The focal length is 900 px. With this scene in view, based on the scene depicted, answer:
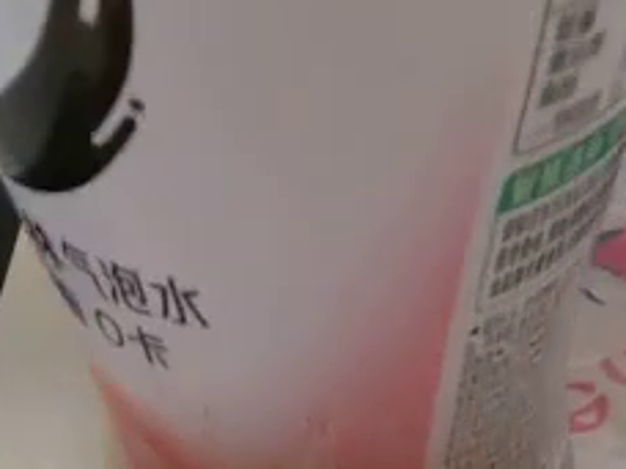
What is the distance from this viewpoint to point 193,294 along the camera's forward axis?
7.0 centimetres

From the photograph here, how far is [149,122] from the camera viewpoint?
0.196 feet

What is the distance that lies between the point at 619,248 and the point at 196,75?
0.192 metres

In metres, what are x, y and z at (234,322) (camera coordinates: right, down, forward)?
(-0.006, 0.007, 0.071)

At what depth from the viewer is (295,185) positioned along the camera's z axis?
6.3 centimetres

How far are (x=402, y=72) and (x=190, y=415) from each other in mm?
39

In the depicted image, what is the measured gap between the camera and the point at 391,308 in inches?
2.80

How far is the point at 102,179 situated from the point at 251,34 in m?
0.016

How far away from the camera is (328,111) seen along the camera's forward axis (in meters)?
0.059

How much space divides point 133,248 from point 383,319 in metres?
0.020

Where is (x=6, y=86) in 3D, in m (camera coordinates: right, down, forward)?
(-0.021, -0.010, 0.061)

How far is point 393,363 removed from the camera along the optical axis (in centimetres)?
7.5

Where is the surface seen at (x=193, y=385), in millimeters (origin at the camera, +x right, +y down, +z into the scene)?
(-10, 13, 78)

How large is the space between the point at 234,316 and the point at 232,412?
0.012 metres

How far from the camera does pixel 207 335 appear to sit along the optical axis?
73mm

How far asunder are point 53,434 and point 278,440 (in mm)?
98

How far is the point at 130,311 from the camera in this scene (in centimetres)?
7.4

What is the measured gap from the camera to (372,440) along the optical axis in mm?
81
